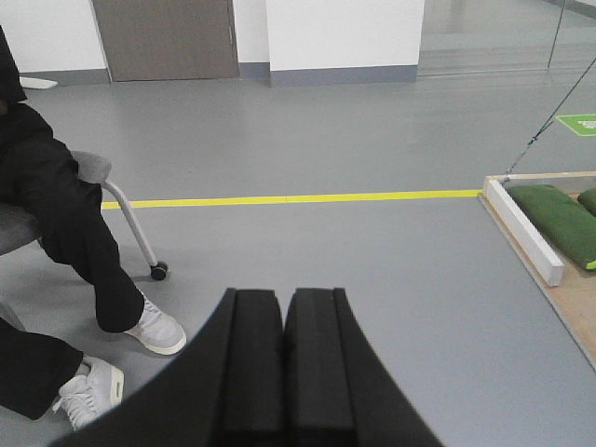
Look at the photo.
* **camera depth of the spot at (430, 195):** 1.84 m.
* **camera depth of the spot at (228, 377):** 0.10 m.
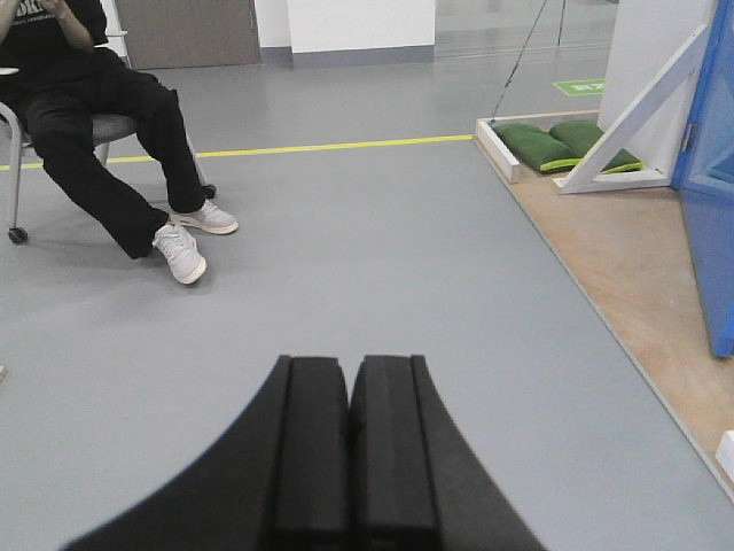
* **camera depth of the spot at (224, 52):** 3.99 m.
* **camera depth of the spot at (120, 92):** 1.73 m.
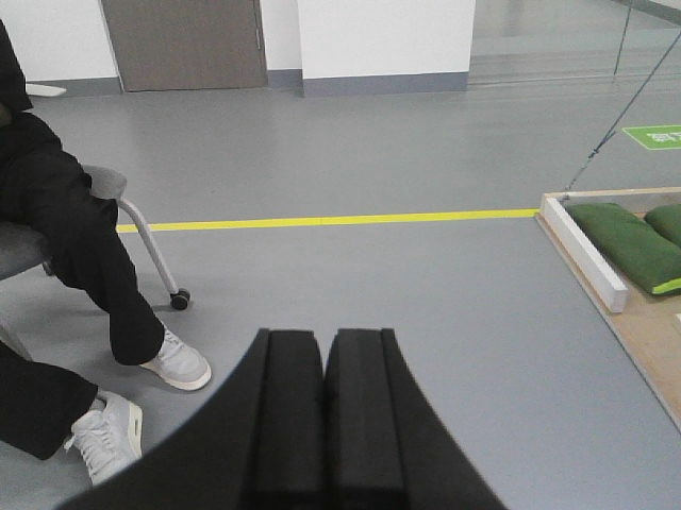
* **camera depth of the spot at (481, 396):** 1.21 m.
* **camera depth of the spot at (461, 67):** 3.02 m.
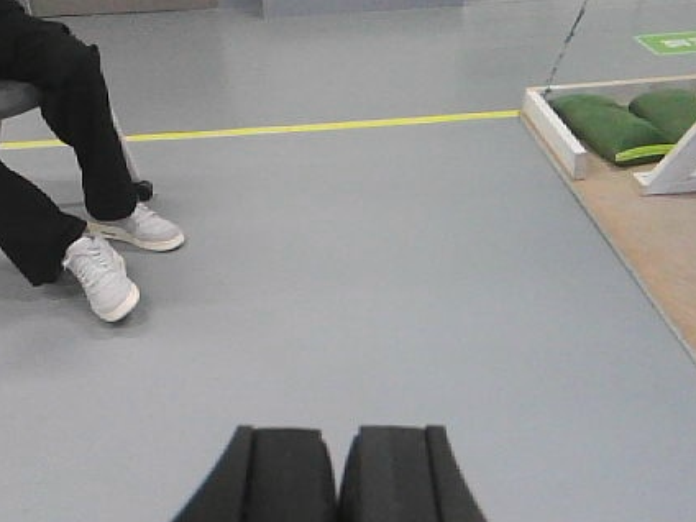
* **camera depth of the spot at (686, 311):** 1.66 m.
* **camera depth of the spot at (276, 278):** 1.86 m.
